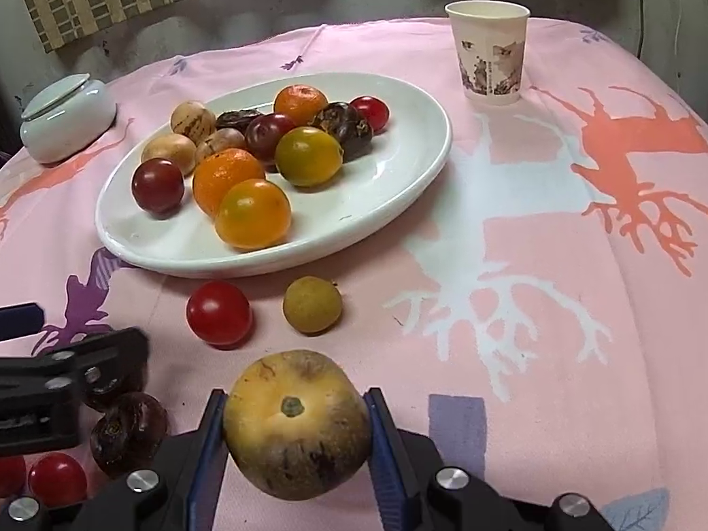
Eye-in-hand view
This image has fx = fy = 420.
Q: The red tomato located at x=220, y=313 less wide than 0.08 metres?
A: Yes
Q: What does the tan speckled fruit located at x=298, y=432 measure across? Measure in meters. Round it.
A: roughly 0.04 metres
Q: In the actual world, the paper cup located at x=487, y=30 is how far from the red tomato located at x=220, y=313? Measure in meters. Round it.
A: Around 0.28 metres, point to point.
